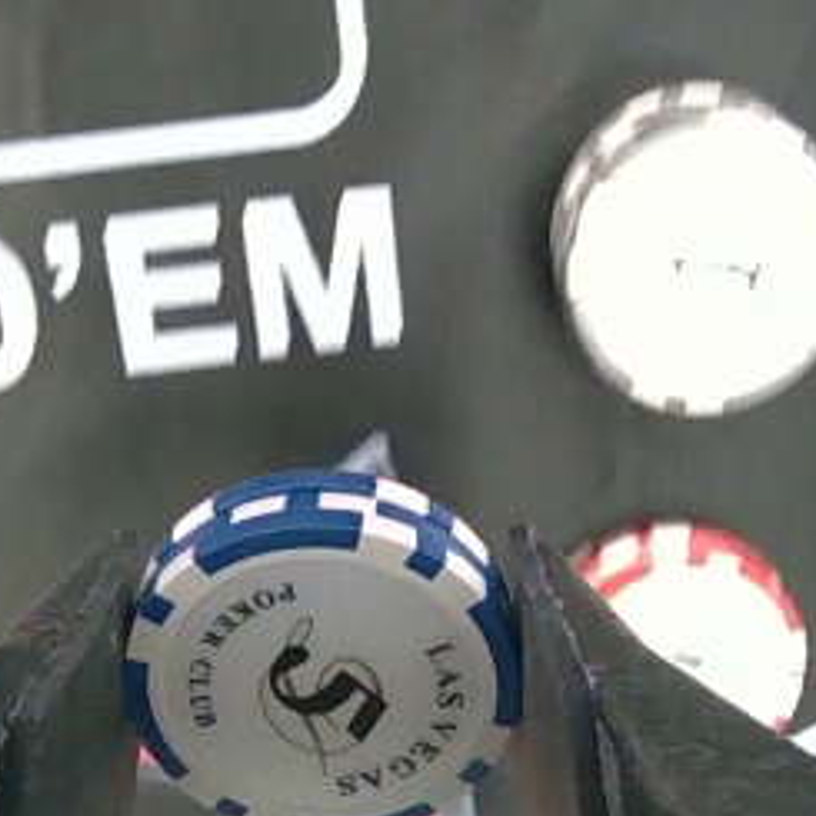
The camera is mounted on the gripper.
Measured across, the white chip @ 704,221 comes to 4.4 centimetres.
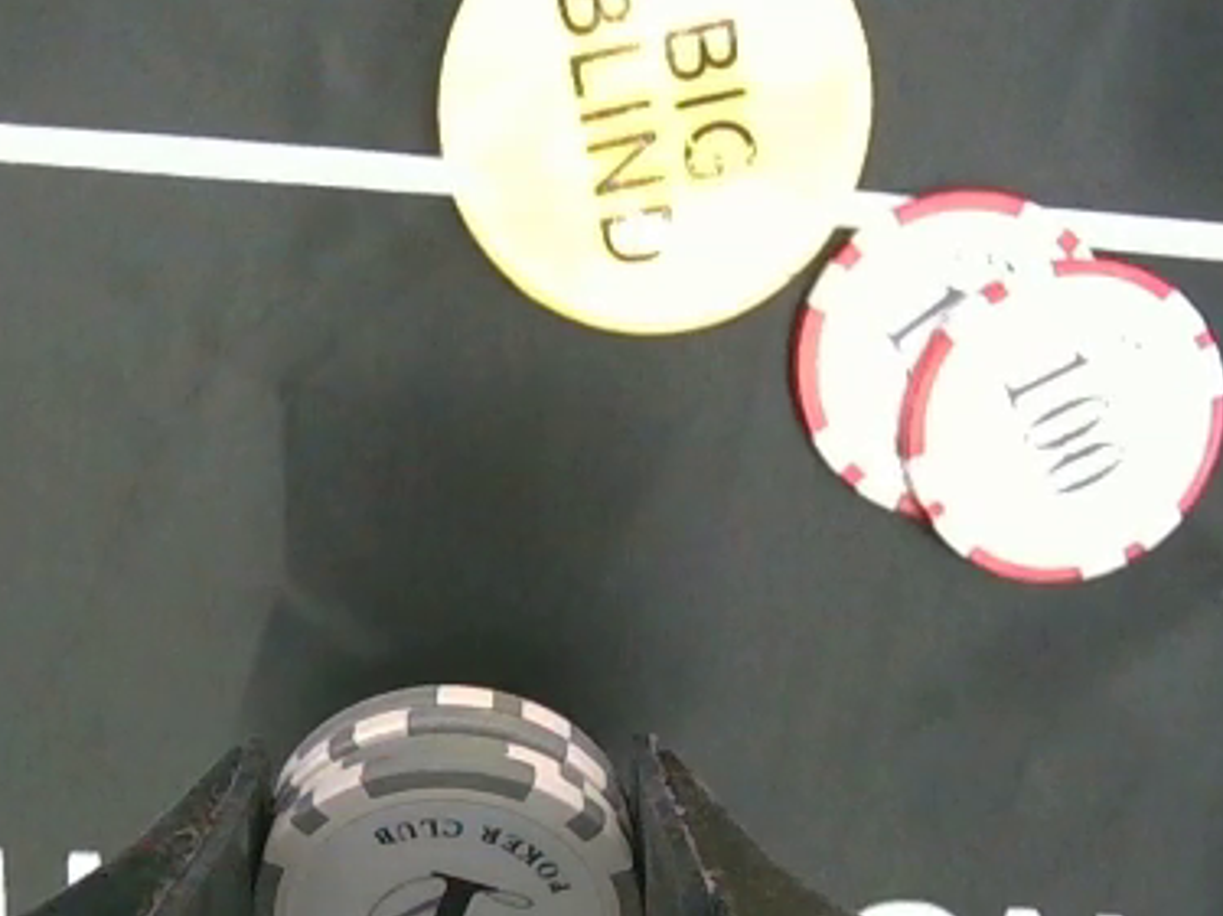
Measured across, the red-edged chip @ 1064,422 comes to 4.0 centimetres.
